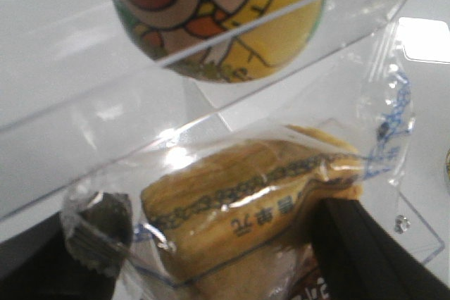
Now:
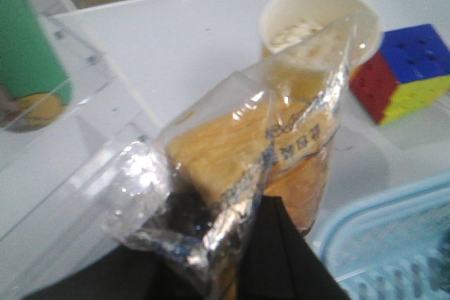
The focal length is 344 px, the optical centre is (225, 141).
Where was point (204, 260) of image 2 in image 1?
moved
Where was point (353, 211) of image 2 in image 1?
out of view
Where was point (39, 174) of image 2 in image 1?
[120, 140]
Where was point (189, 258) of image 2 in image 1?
moved
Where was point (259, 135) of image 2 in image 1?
moved
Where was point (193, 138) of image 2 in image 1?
moved
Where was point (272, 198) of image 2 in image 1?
on the gripper
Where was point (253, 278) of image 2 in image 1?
on the gripper
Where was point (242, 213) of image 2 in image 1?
moved
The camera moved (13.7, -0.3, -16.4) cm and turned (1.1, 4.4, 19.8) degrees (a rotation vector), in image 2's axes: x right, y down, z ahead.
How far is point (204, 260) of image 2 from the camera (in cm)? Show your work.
Same point in image 1: it moved, so can't triangulate
Depth ≈ 7.9 cm
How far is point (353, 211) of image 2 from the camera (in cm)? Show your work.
Same point in image 1: out of view, so can't triangulate
Depth ≈ 24.6 cm
